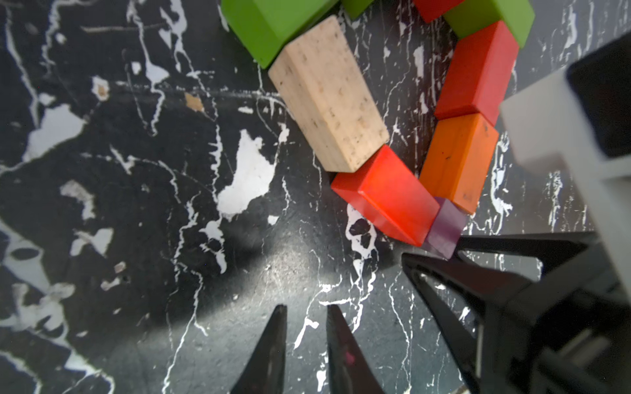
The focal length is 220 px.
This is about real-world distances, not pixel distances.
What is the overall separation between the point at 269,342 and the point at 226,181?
0.229 ft

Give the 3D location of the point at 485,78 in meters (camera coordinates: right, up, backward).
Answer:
(0.113, 0.068, -0.140)

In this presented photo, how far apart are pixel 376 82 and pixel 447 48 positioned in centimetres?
7.5

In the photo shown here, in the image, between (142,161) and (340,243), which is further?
(340,243)

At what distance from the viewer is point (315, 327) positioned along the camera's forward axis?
0.140m

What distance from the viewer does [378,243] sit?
15.6cm

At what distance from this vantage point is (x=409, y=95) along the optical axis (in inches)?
6.08

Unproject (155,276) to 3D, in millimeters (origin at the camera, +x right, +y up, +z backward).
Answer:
(-70, -36, -101)

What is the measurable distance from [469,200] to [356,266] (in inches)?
3.31

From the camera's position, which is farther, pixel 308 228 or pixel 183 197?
pixel 308 228

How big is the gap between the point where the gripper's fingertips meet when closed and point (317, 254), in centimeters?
4.4

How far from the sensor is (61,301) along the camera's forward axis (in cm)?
8.8

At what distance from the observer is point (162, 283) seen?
102 mm

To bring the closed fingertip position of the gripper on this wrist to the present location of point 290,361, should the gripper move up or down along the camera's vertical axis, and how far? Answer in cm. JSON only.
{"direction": "down", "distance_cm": 4.6}

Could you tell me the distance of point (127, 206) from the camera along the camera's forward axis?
0.309 ft

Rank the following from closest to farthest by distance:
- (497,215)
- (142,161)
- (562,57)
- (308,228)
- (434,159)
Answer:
(142,161)
(308,228)
(434,159)
(497,215)
(562,57)

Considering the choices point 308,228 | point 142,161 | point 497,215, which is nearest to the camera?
point 142,161

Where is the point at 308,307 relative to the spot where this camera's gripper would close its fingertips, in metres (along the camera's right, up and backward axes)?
(0.000, -0.016, -0.042)

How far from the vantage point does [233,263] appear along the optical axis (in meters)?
0.115

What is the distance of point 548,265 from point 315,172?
0.138 m

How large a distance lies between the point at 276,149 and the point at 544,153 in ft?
0.340

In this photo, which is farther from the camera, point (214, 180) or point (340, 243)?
point (340, 243)

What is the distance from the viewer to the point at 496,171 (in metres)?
0.208

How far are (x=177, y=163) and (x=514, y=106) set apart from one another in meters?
0.130

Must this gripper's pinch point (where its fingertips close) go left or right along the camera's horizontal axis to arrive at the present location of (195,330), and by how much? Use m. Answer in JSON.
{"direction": "left", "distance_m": 0.057}

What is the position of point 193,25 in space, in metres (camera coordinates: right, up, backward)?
(-0.051, 0.070, -0.098)

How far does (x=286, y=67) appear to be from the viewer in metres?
0.095
